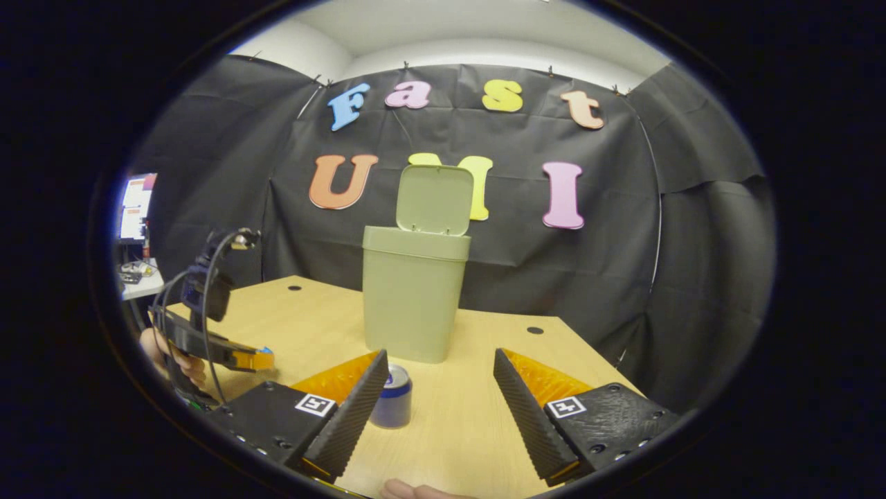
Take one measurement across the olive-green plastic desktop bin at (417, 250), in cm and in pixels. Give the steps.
Real size ≈ 18.1 cm
Opposite edges: (364, 254), (464, 268)
Size in pixels = √((464 - 364)² + (268 - 254)²) = 101 px
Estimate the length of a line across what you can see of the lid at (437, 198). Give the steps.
Real size ≈ 19.0 cm
Opposite edges: (398, 195), (471, 202)
Size in pixels = √((471 - 398)² + (202 - 195)²) = 73 px
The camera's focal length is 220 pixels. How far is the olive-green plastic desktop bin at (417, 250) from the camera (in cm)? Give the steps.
Depth = focal length × real size / size in pixels = 220 × 18.1 / 101 = 39.4 cm
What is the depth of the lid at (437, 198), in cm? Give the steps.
Depth = focal length × real size / size in pixels = 220 × 19.0 / 73 = 57.3 cm
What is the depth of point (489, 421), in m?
0.243
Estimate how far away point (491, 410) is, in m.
0.269
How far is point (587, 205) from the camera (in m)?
0.703
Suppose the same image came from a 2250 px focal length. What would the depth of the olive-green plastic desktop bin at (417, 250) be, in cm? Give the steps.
Depth = focal length × real size / size in pixels = 2250 × 18.1 / 101 = 403.2 cm
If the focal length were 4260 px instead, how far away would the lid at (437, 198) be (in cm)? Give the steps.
Depth = focal length × real size / size in pixels = 4260 × 19.0 / 73 = 1108.8 cm
